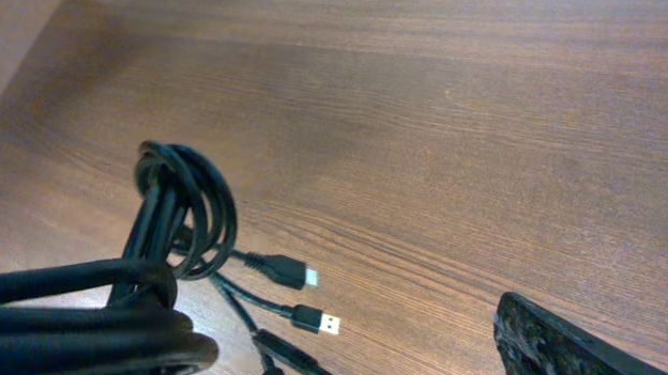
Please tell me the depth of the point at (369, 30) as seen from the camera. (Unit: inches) Roughly 19.2 inches
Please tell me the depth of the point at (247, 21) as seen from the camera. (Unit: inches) Roughly 22.6 inches
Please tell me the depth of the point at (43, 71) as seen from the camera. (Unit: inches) Roughly 28.3 inches
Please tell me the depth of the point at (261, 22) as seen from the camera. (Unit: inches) Roughly 22.1 inches
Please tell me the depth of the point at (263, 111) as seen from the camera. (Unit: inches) Roughly 19.6 inches
